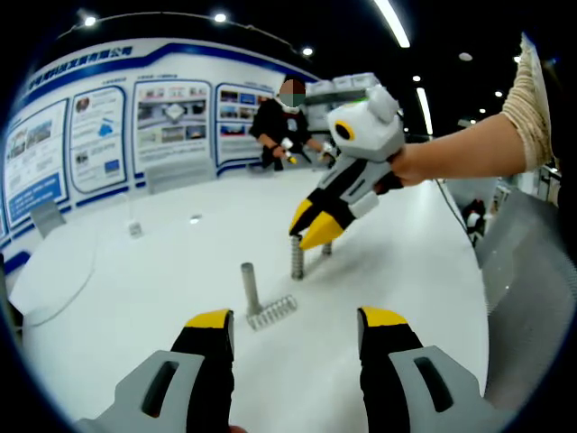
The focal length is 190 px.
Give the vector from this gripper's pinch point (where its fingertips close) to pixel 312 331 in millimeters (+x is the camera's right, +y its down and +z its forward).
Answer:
(16, 45, 42)

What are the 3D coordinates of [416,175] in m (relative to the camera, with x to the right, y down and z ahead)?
(0.159, -0.058, 0.201)

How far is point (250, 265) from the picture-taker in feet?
0.53

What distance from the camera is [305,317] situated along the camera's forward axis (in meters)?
0.18

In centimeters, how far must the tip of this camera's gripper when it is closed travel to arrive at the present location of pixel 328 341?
6.5

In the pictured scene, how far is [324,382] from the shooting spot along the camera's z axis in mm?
106

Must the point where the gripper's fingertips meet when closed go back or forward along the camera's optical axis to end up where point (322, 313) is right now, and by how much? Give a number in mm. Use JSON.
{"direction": "forward", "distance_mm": 64}

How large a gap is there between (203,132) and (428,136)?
13.154ft

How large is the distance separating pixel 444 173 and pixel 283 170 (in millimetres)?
1330

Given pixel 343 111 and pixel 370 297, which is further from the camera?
pixel 370 297

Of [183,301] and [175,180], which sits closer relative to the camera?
[183,301]

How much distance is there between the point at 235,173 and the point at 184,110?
41.56 inches

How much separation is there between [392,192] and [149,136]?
2143 millimetres

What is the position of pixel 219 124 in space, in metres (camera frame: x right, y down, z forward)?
(-0.871, -1.157, 1.975)

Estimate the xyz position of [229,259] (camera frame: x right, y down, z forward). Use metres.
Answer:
(-0.095, 0.058, 0.276)

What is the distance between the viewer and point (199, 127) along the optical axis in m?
1.81

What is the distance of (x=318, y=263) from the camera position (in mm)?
267

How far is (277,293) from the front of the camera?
21.0 cm

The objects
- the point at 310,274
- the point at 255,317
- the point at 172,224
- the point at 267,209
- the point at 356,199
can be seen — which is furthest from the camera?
the point at 267,209

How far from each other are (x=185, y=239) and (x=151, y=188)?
72.1 centimetres

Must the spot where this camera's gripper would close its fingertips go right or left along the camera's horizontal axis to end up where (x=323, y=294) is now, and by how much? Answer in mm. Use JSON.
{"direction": "right", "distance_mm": 32}

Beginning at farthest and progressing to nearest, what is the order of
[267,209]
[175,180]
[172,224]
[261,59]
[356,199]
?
[261,59]
[175,180]
[267,209]
[172,224]
[356,199]

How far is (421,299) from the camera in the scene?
17.8 cm

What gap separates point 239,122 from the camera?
2155 mm

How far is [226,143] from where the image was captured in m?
2.12

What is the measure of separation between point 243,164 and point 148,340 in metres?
2.46
